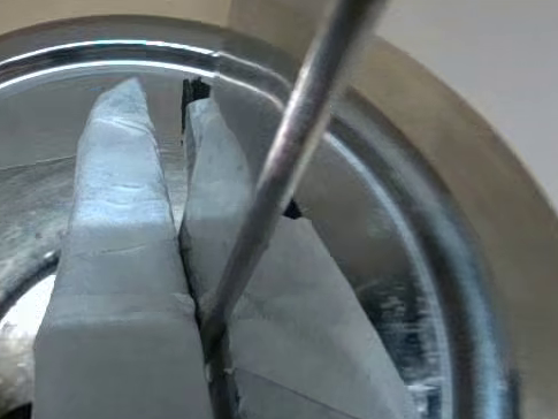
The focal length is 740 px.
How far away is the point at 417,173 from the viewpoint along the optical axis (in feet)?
0.855

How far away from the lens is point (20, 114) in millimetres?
248

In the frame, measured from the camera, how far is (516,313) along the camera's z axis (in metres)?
0.248

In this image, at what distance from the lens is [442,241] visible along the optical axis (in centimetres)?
25.5

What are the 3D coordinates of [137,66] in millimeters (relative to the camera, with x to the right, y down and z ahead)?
(-50, -51, 257)

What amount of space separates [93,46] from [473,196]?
0.138m

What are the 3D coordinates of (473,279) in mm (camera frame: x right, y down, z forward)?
(58, 21, 251)

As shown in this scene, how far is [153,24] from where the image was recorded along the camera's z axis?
0.263 m

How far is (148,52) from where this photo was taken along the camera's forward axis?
0.259 m

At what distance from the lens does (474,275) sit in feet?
0.823

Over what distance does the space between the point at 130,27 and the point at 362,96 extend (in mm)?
86

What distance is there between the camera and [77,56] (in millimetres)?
256

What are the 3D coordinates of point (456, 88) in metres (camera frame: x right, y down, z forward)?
(0.061, -0.044, 0.279)

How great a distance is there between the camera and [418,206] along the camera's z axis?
25.9 centimetres
